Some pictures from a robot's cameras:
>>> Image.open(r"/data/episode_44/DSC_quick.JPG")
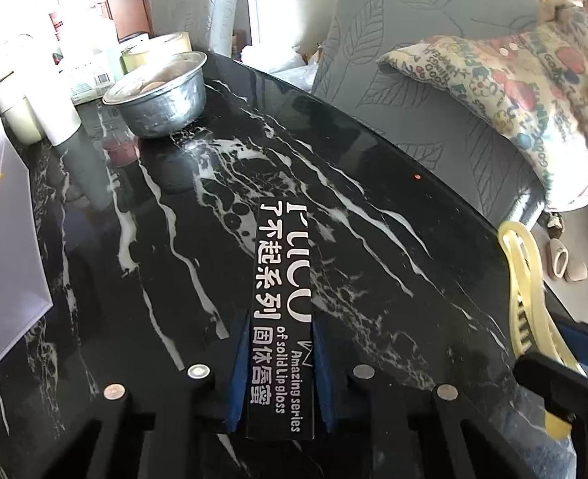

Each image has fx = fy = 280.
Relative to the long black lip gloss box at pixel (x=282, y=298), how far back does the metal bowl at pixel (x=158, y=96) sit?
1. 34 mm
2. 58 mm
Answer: 2. 58 mm
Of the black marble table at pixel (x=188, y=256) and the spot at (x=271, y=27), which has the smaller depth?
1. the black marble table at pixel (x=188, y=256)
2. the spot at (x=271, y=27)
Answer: 1. the black marble table at pixel (x=188, y=256)
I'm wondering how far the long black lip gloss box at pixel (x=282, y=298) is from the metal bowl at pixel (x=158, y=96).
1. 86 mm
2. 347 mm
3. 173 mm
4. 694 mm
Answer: 3. 173 mm
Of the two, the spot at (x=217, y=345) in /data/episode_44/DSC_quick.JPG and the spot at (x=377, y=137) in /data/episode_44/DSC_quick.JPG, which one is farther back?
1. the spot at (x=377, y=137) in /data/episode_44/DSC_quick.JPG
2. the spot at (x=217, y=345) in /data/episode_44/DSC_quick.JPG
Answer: 1. the spot at (x=377, y=137) in /data/episode_44/DSC_quick.JPG
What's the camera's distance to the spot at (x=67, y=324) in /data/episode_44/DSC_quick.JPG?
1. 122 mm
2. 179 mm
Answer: 1. 122 mm
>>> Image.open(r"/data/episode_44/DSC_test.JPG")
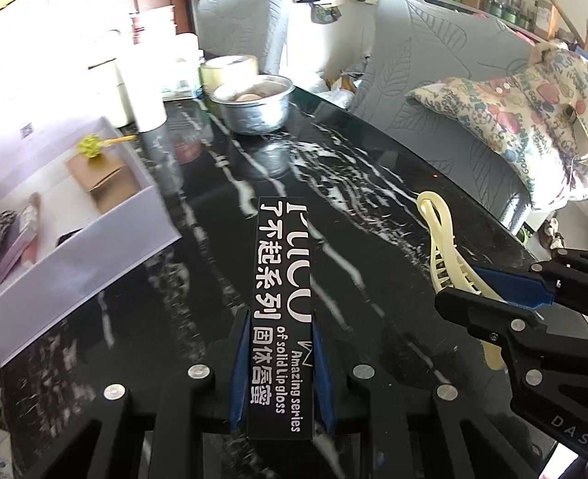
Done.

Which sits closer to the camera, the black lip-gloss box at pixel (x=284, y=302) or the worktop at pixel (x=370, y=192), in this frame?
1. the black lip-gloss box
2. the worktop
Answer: 1. the black lip-gloss box
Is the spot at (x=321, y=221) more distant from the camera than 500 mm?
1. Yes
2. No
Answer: 2. No
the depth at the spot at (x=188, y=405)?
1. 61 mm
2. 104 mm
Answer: 1. 61 mm
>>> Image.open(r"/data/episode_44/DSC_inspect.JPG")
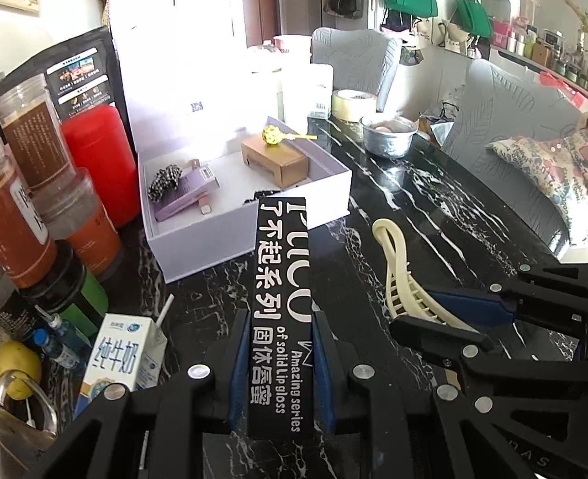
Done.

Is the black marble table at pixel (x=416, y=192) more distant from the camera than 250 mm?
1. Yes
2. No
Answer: 1. Yes
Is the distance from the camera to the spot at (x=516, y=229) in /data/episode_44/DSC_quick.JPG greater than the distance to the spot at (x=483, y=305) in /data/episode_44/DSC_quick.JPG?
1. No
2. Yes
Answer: 1. No
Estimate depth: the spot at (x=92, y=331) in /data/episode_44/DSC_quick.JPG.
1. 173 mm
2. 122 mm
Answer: 2. 122 mm
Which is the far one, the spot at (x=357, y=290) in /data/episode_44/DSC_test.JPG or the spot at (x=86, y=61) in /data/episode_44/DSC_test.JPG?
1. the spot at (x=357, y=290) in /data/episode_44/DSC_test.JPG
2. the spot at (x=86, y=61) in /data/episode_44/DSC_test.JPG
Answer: 2. the spot at (x=86, y=61) in /data/episode_44/DSC_test.JPG
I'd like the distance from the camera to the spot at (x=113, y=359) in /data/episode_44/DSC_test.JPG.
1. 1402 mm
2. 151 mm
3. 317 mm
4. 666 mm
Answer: 2. 151 mm
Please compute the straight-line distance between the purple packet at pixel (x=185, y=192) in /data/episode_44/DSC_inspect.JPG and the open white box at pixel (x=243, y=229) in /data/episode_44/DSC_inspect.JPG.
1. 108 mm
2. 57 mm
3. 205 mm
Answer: 1. 108 mm
